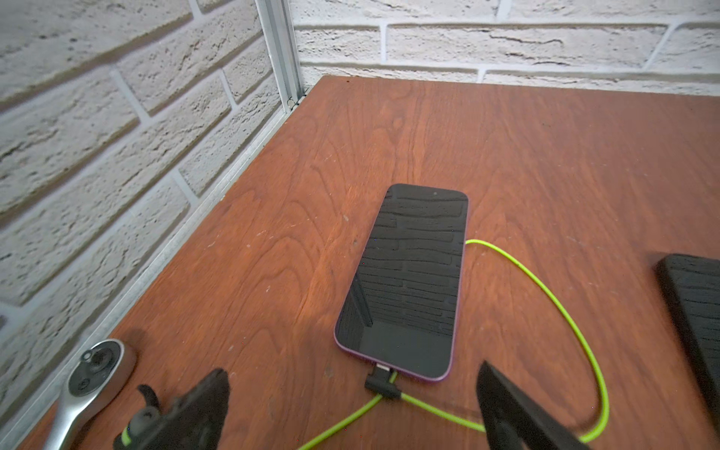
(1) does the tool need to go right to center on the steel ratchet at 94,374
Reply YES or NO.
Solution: NO
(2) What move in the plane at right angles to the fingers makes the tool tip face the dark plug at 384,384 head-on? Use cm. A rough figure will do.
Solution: 2 to the right; 5 down
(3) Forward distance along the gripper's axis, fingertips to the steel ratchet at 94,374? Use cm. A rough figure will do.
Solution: 3
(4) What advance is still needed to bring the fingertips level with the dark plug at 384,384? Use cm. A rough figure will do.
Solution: 3
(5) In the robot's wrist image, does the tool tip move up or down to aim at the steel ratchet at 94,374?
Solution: down
